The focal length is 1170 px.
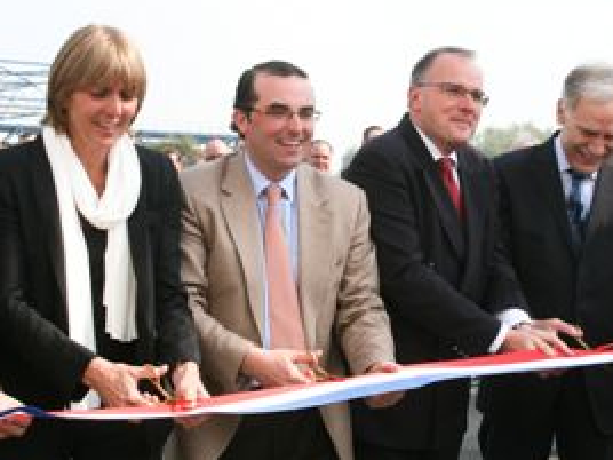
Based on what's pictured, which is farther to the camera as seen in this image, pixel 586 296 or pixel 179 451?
pixel 586 296

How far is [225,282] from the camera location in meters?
3.68

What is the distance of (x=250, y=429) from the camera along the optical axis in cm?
358

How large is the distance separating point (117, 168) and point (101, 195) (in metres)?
0.10

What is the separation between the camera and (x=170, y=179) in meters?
3.47

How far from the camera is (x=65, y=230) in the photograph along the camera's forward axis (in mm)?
3248

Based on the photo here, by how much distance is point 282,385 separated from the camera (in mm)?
3498

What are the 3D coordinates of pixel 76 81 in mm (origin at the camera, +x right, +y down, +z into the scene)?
(-638, -412, 3251)

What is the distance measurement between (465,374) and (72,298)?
49.5 inches

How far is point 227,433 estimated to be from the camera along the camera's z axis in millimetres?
3556

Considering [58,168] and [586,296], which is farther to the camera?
[586,296]

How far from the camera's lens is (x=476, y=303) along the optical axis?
13.7 ft

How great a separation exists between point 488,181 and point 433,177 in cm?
28

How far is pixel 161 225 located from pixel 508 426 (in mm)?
1701

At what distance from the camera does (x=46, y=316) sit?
3.29m

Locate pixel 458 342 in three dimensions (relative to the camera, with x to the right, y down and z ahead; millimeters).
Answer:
(515, 380, 3943)

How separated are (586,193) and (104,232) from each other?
1945 millimetres

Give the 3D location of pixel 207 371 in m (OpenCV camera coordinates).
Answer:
(-0.31, 0.44, 3.62)

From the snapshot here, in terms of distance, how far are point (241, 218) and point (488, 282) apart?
3.43 ft

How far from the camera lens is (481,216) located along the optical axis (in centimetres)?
424

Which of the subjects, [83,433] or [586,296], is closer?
[83,433]
